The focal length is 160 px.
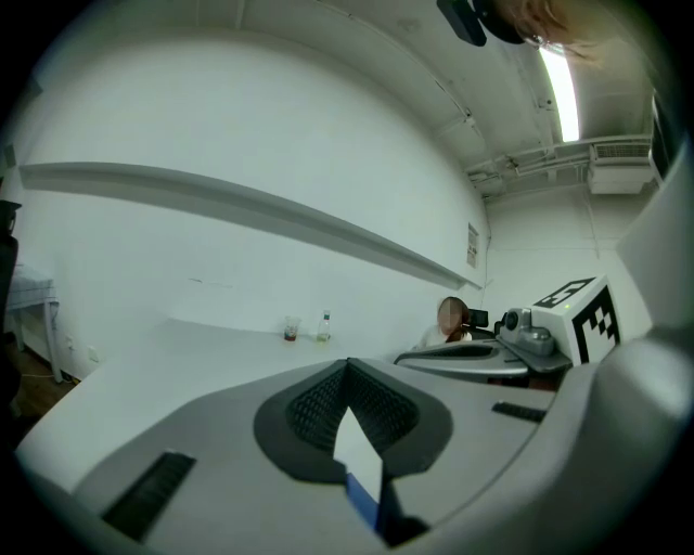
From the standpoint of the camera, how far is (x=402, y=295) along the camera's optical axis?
4.660ft

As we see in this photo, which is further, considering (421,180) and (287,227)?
(421,180)

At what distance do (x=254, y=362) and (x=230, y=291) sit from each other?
0.444 meters

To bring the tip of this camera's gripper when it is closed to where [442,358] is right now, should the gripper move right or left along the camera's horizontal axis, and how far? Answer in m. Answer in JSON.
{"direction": "right", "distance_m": 0.071}

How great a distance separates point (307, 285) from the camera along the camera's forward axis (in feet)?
3.256

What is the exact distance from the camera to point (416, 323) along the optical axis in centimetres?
154.9

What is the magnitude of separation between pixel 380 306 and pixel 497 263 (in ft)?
8.237

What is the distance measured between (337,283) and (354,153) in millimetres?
895

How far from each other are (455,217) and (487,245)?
140.0cm

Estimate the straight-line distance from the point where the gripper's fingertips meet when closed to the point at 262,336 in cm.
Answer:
86.5

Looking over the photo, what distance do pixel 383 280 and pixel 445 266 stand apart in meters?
0.769

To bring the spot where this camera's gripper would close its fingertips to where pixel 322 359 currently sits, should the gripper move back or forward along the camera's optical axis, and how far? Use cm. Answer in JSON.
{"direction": "forward", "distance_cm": 59.6}

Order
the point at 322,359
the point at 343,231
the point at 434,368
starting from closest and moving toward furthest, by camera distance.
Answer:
the point at 434,368, the point at 322,359, the point at 343,231

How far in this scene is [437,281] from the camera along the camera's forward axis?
1718 millimetres

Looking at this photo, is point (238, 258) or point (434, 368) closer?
point (434, 368)

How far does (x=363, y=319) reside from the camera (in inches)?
47.72

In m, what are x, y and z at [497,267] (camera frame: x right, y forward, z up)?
(2.556, 2.188, 0.190)

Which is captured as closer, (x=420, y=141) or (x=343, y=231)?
(x=343, y=231)

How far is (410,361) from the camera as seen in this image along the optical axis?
0.122 meters

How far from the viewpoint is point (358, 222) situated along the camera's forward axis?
38.89 inches

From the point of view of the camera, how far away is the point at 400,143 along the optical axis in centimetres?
118.3

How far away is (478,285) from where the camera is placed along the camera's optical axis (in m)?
2.150

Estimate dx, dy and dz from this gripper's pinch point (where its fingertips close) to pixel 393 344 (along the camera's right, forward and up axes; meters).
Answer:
(0.420, 1.276, -0.536)

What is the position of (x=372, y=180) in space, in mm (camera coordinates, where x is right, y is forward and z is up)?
(189, 1033, 679)

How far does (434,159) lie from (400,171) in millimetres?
749

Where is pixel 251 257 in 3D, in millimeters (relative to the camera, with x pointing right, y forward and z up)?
(-515, 827, 115)

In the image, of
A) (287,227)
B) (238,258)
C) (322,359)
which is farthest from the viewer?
(287,227)
